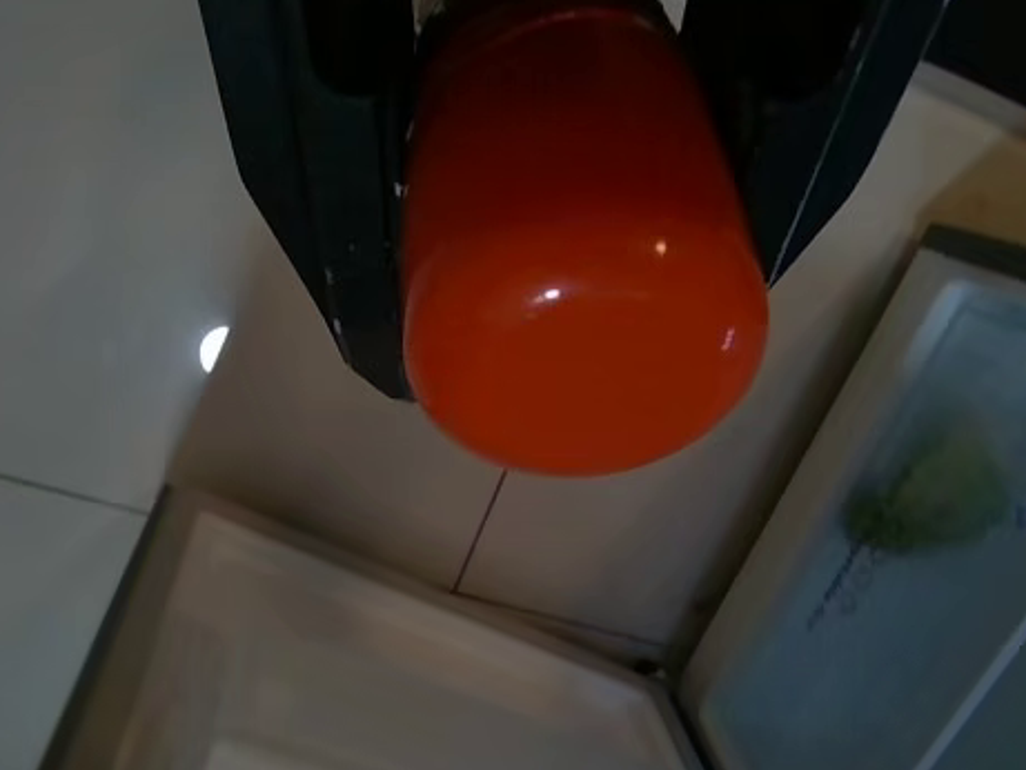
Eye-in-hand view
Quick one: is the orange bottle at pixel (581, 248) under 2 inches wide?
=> yes
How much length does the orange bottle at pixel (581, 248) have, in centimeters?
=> 4 centimeters
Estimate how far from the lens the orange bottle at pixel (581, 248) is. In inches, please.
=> 2 inches
